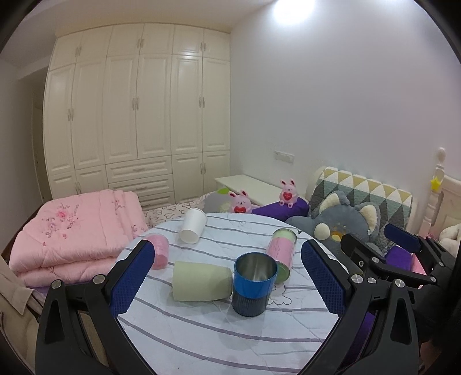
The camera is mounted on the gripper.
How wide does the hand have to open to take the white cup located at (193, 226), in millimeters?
59 millimeters
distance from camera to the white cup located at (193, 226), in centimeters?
45.6 centimeters
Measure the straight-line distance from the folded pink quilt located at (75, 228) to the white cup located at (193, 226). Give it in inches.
31.6 inches
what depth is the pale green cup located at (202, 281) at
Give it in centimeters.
26.7 centimeters
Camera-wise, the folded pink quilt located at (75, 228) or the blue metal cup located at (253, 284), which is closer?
the blue metal cup
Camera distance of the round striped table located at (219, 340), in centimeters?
20.2 centimeters
